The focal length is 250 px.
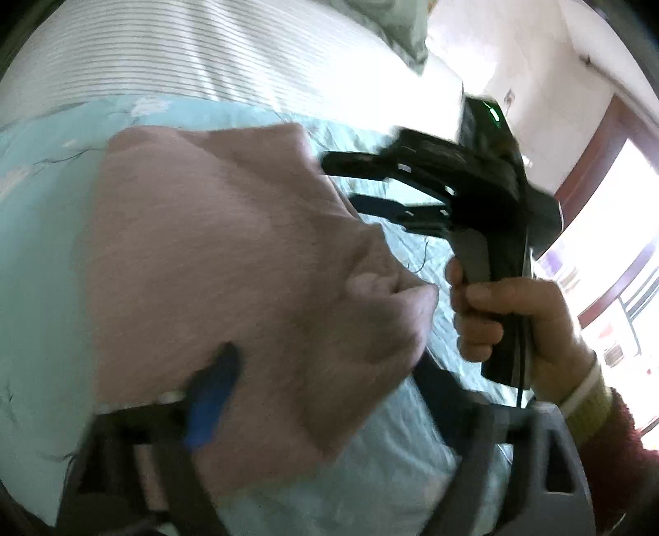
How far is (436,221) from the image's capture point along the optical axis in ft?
0.572

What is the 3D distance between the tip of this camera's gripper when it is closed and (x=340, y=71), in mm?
569

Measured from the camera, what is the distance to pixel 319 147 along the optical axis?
37.0 cm

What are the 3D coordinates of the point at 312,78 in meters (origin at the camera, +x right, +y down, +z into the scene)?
(-0.028, -0.410, 0.412)

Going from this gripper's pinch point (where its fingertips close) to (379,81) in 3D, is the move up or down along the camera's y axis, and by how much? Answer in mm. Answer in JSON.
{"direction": "up", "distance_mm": 513}

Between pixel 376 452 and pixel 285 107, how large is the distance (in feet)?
1.838

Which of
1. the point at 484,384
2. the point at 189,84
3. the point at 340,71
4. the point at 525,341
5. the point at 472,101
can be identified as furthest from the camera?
the point at 340,71

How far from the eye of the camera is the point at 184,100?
0.996 ft

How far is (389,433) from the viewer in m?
0.159

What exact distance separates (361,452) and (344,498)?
36 millimetres

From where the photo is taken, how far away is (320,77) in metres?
0.419

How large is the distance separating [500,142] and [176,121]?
400 mm

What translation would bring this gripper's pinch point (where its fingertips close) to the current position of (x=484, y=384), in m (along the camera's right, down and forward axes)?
(0.171, 0.080, 0.089)

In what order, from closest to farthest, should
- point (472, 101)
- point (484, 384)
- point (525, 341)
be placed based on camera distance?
1. point (525, 341)
2. point (472, 101)
3. point (484, 384)

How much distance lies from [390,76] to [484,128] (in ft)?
1.684

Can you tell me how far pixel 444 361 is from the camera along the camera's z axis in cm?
21.6

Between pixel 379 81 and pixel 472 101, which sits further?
pixel 379 81

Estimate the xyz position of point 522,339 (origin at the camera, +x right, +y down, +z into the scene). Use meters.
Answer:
(0.127, 0.040, 0.127)

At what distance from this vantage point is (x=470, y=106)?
0.496 ft

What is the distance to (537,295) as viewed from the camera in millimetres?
111

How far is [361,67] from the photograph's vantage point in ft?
1.429

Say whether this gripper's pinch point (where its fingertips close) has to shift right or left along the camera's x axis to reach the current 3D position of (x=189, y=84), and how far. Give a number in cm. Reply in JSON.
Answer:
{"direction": "left", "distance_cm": 24.5}

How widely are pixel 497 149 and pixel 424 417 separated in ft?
0.705

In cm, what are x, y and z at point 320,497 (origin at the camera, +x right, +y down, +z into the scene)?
(-0.4, 13.8, 11.7)

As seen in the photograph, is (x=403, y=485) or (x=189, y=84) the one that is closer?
(x=403, y=485)

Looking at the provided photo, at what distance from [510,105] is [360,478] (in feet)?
5.750
